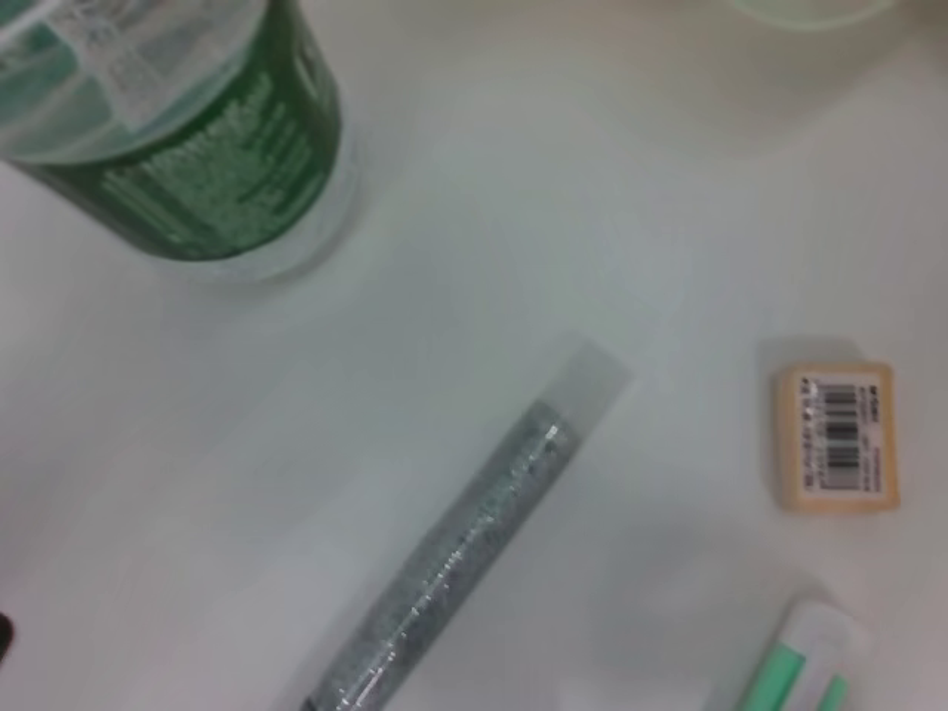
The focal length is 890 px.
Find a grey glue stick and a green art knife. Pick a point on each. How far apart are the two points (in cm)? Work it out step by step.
Grey glue stick: at (446, 563), depth ~ 19.1 cm
Green art knife: at (784, 667), depth ~ 19.0 cm
Offset in the image plane ~ 7.4 cm
Depth offset = 19.1 - 19.0 = 0.1 cm
Total distance = sqrt(offset in the image plane**2 + depth offset**2) = sqrt(7.4**2 + 0.1**2) = 7.4 cm
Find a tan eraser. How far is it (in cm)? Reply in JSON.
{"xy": [833, 437], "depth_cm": 18.9}
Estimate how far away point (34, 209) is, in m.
0.22
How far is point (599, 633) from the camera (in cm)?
19.6
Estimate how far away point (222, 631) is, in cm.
20.0
